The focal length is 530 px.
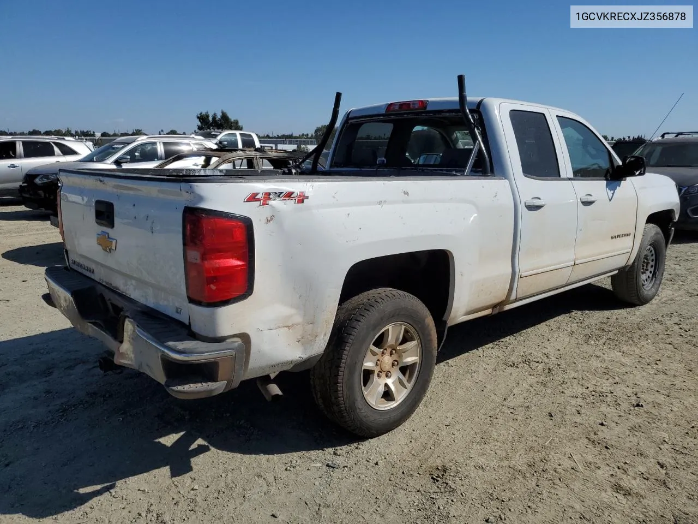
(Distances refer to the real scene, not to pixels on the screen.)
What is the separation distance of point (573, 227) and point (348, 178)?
2.37 meters

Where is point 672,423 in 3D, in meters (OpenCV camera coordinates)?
(2.06, 1.03, 3.41)

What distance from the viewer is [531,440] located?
320 centimetres

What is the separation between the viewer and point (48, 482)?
275cm

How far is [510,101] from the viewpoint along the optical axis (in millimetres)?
4152

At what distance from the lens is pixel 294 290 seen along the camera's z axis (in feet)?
8.59

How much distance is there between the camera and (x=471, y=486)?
2787 millimetres

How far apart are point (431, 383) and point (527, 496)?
4.41 ft

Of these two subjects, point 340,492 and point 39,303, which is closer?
point 340,492

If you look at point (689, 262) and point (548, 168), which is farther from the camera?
point (689, 262)

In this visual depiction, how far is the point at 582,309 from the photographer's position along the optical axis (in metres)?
5.78

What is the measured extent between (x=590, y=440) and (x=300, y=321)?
6.32ft

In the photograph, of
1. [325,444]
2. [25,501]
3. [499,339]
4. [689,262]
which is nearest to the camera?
[25,501]

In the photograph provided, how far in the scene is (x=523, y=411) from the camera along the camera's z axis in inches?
140

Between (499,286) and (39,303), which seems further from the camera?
(39,303)

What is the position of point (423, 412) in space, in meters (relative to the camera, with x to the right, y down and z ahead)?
(0.49, 1.00, 3.55)

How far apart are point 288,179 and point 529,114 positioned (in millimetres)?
2490

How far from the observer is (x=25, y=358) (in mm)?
4223

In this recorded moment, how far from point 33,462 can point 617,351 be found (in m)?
4.36

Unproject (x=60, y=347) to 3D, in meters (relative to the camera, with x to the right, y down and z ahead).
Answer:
(-2.41, 0.71, 4.46)

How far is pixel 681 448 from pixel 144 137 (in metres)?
11.3

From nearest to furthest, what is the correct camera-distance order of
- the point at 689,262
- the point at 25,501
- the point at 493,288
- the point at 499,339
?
the point at 25,501 → the point at 493,288 → the point at 499,339 → the point at 689,262

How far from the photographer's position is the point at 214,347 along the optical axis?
241cm
